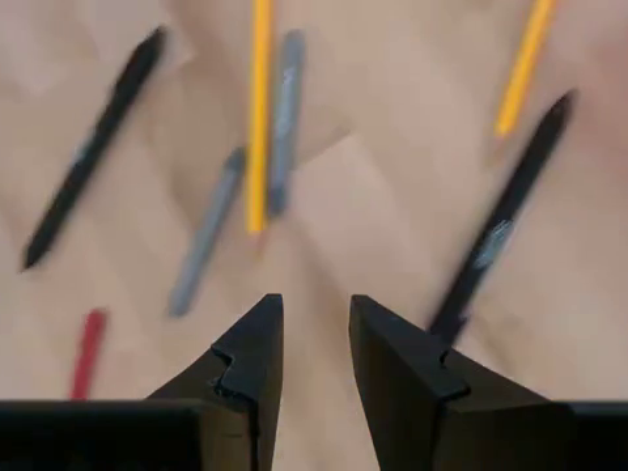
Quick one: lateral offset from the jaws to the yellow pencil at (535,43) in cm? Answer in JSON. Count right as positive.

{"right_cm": 9.9}

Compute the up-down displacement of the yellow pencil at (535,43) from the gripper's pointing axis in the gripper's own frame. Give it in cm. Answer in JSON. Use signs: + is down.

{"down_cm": -7.0}

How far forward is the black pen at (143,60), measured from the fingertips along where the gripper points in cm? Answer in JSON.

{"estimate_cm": 13.9}

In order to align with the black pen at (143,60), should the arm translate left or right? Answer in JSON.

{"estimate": "left"}

